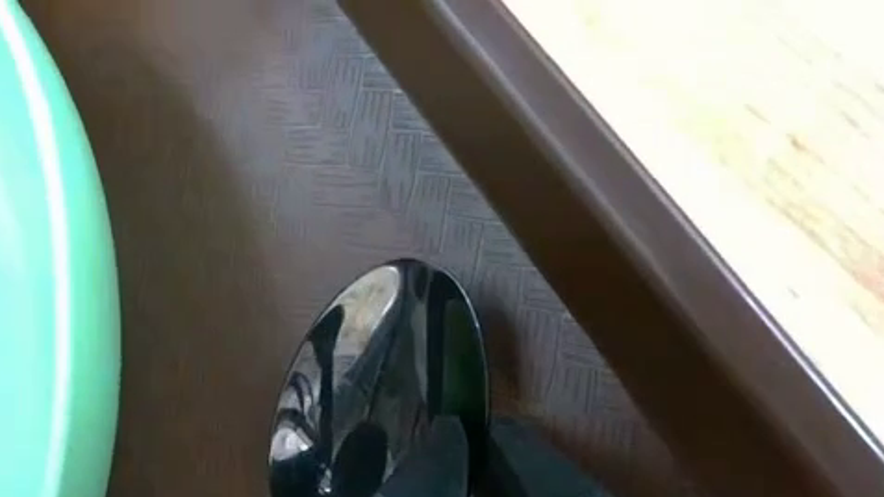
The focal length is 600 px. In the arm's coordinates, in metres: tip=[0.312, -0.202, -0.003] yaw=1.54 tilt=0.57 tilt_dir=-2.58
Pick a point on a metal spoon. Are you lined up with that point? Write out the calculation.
Metal spoon: pixel (390, 362)
Spot straight below the gripper: (476, 435)
Offset right in the image ≈ -0.015 m
Offset up in the image ≈ 0.015 m
Image right, in the arm's axes = (cos(yaw), sin(yaw)) = (cos(1.54), sin(1.54)) = (0.031, 1.000)
Image up, in the arm's axes = (-sin(yaw), cos(yaw)) = (-1.000, 0.031)
Move = offset right * image right + offset up * image up = -0.015 * (0.031, 1.000) + 0.015 * (-1.000, 0.031) = (-0.015, -0.015) m
New position = tip + move = (0.312, -0.202) + (-0.015, -0.015) = (0.297, -0.217) m
Length of the move = sqrt((-0.015)^2 + (-0.015)^2) = 0.021 m
Lined up (within 0.02 m)? 0.021 >= 0.02, so no
